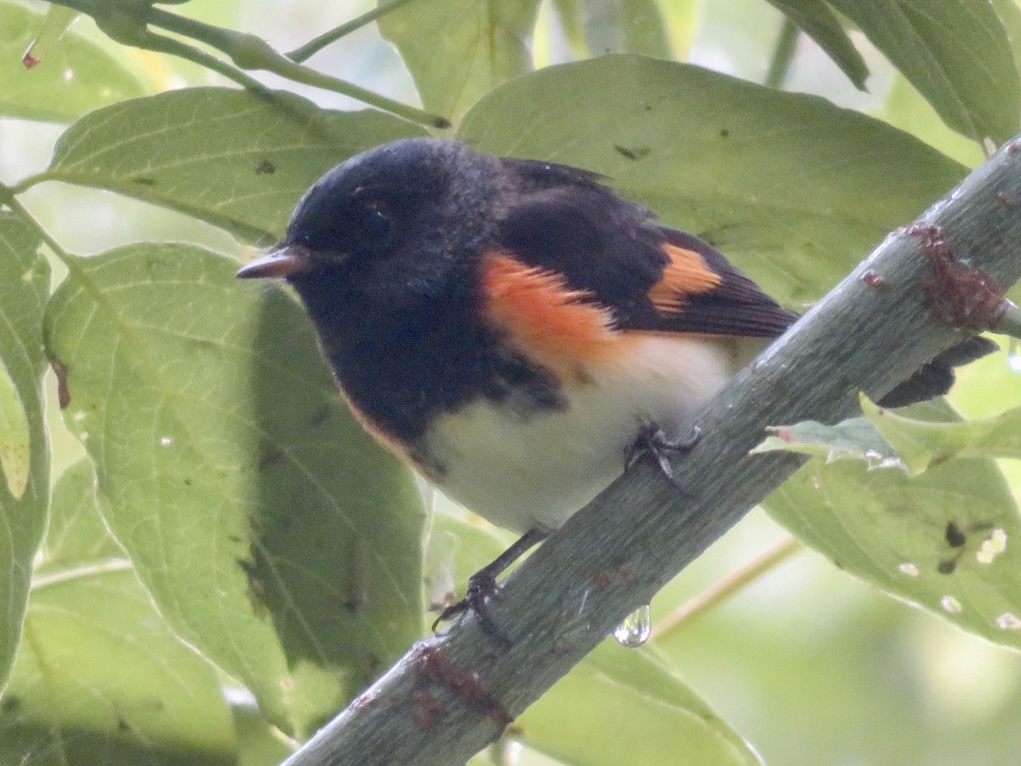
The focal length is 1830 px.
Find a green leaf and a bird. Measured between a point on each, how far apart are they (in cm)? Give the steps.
Green leaf: at (724, 162), depth ≈ 24.8 cm
Bird: at (522, 327), depth ≈ 25.3 cm
Gap in the image plane ≈ 3.5 cm
Depth gap = 25.3 - 24.8 = 0.5 cm
Straight-line distance = √(gap in the image plane² + depth gap²) = √(3.5² + 0.5²) = 3.5 cm
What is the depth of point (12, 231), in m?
0.233
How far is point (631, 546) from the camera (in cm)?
21.1
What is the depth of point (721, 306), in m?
0.270
